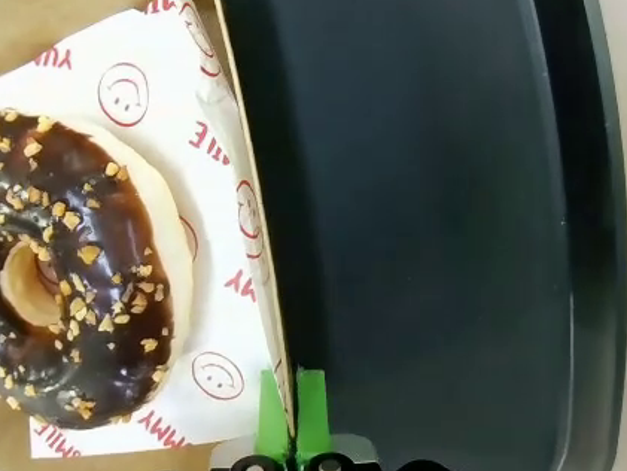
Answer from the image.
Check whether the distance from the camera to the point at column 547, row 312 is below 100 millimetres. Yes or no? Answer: no
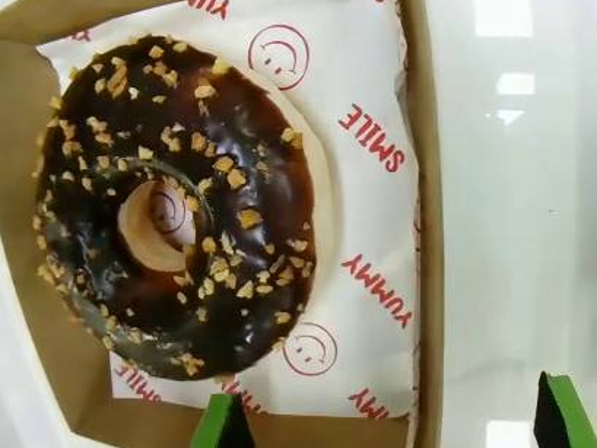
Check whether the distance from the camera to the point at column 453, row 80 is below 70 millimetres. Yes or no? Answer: no
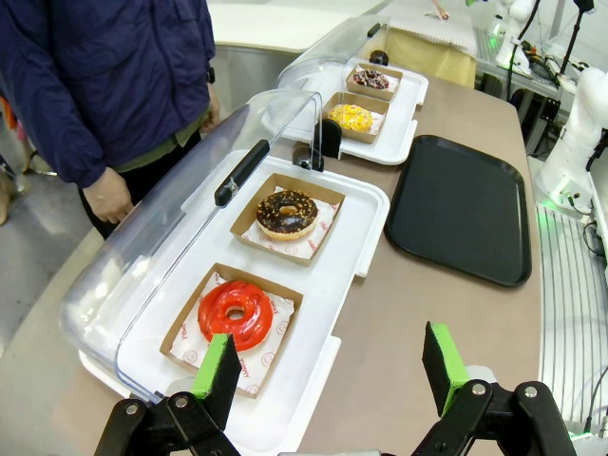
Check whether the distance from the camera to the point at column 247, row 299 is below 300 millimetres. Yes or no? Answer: no
